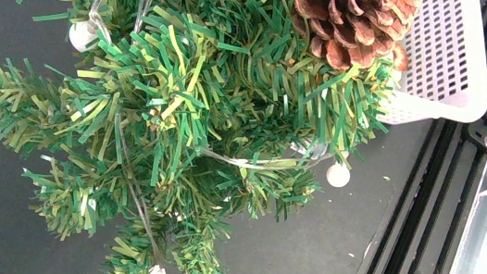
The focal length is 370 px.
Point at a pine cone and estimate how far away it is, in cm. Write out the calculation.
Pixel: (359, 7)
Endpoints: (295, 6), (418, 8)
Apparent size = √((418 − 295)² + (8 − 6)²) = 123 px
True size ≈ 4.0 cm
Depth = focal length × true size / apparent size = 370 × 4.0 / 123 = 12.0 cm
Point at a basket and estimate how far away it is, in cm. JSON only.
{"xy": [443, 84], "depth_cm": 40.5}
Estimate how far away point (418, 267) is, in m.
0.41
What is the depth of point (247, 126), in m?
0.17
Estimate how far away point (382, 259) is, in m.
0.41
